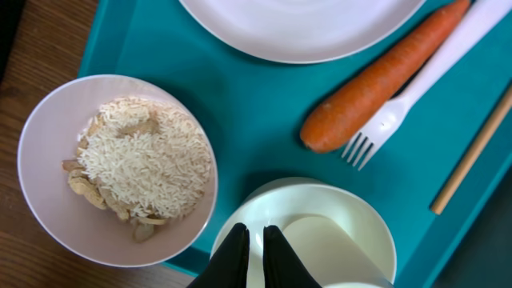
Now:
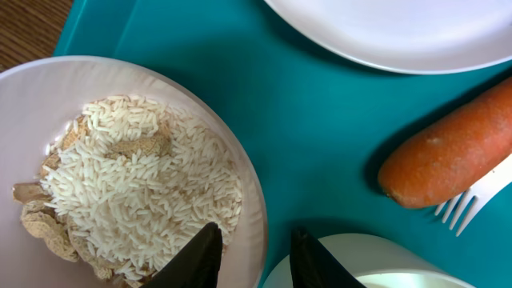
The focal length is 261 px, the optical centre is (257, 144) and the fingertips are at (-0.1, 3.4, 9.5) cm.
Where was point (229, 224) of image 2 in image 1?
[203, 176]
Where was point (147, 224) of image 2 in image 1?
[148, 177]
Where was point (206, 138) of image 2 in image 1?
[182, 120]
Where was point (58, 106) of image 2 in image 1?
[83, 109]
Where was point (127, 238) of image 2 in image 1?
[136, 187]
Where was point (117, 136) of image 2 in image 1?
[123, 124]
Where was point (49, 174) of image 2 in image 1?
[82, 153]
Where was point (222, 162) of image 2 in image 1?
[194, 135]
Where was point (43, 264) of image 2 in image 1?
[85, 210]
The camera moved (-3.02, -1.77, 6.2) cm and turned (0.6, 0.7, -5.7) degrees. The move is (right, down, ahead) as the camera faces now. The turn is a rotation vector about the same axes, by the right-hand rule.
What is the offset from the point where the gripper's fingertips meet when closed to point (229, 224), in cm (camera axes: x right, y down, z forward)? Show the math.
In image 1: (203, 176)
Lens distortion: small
Corrected for the turn = (203, 176) rotated by (-0.6, -0.7, 5.7) degrees = (197, 173)
Parallax in y = 173 − 224 = -51 px
Pixels from centre = 173 − 144 = 29 px
Depth = (focal length × move down − pixels from centre × move ahead) ÷ parallax = (261 × (-1.77) − 29 × 6.2) ÷ (-51) = (-461.97 − 179.8) ÷ (-51) = -641.77 ÷ (-51) = 12.6 cm
Right of the camera = (x − centre x) × depth ÷ focal length = (229 − 257) × 12.6 ÷ 261 = -1.4 cm
Down from the camera = (y − centre y) × depth ÷ focal length = (224 − 144) × 12.6 ÷ 261 = 3.9 cm
Offset = (right, down, depth) − fingertips = (-1.4, 3.9, 12.6) − (-0.1, 3.4, 9.5) = (-1.3, 0.5, 3.1) cm
Would closing now pinch that exact spot? no
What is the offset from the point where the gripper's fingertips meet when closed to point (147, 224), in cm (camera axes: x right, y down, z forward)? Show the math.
In image 1: (148, 177)
Lens distortion: small
Corrected for the turn = (148, 177) rotated by (-0.6, -0.7, 5.7) degrees = (141, 169)
Parallax in y = 169 − 224 = -55 px
Pixels from centre = 169 − 144 = 25 px
Depth = (focal length × move down − pixels from centre × move ahead) ÷ parallax = (261 × (-1.77) − 25 × 6.2) ÷ (-55) = (-461.97 − 155) ÷ (-55) = -616.97 ÷ (-55) = 11.2 cm
Right of the camera = (x − centre x) × depth ÷ focal length = (147 − 257) × 11.2 ÷ 261 = -4.7 cm
Down from the camera = (y − centre y) × depth ÷ focal length = (224 − 144) × 11.2 ÷ 261 = 3.4 cm
Offset = (right, down, depth) − fingertips = (-4.7, 3.4, 11.2) − (-0.1, 3.4, 9.5) = (-4.6, 0.0, 1.7) cm
Would closing now pinch that exact spot? maybe
